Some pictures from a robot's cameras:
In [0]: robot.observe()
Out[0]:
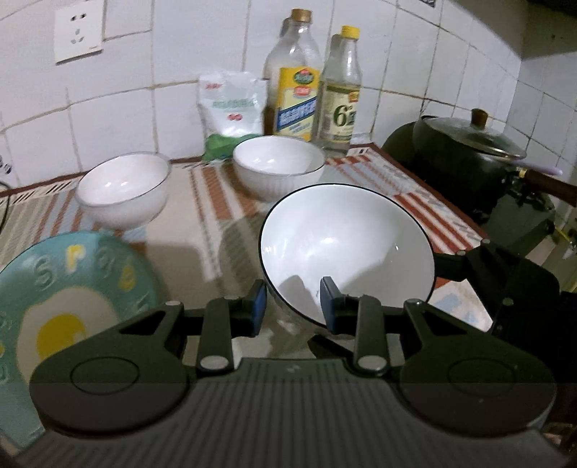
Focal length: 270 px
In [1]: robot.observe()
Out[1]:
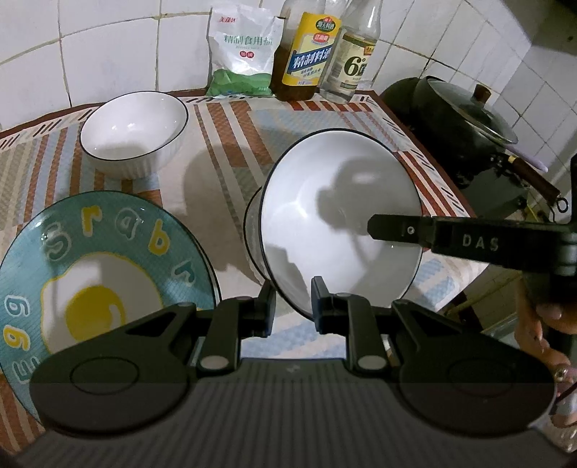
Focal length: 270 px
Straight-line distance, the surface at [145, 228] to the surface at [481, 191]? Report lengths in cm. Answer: about 70 centimeters
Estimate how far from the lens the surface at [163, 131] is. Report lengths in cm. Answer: about 28 centimeters
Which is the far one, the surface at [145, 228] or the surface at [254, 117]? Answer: the surface at [254, 117]
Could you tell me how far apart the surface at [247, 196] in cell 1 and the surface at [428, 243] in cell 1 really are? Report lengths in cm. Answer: about 20 centimeters
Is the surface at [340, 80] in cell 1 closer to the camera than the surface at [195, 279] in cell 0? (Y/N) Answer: N
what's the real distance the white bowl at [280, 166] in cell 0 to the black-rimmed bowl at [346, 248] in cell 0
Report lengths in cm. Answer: about 21 centimeters
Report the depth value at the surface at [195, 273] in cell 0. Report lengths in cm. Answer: about 24 centimeters
